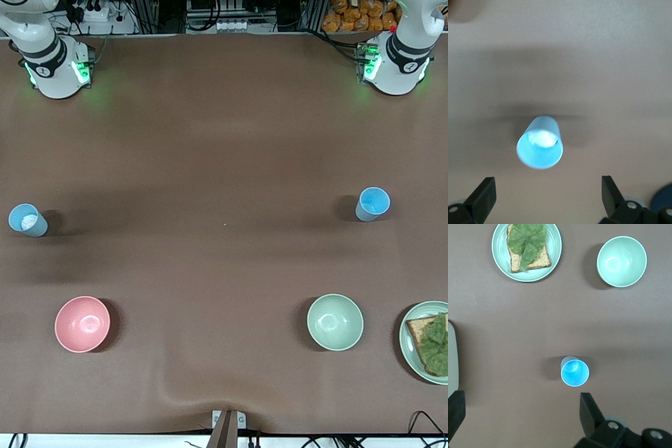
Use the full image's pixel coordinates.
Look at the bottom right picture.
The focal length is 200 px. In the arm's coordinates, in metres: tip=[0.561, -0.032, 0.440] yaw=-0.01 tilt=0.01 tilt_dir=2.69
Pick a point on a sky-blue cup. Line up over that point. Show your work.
Sky-blue cup: at (575, 371)
Going straight down, the gripper lands at: (533, 337)
Error right in the image ≈ 0.125 m
Error up in the image ≈ -0.103 m
Image right, in the arm's axes = (cos(yaw), sin(yaw)) = (cos(-0.01), sin(-0.01)) = (1.000, -0.010)
Image up, in the arm's axes = (-sin(yaw), cos(yaw)) = (0.010, 1.000)
Move = error right * image right + error up * image up = 0.125 * (1.000, -0.010) + (-0.103) * (0.010, 1.000) = (0.124, -0.104) m
Goal = tip + move = (0.561, -0.032) + (0.124, -0.104) = (0.685, -0.136) m
Length of the move = sqrt(0.124^2 + (-0.104)^2) = 0.162 m
Lined up before the move (within 0.02 m)? 0.162 >= 0.02, so no
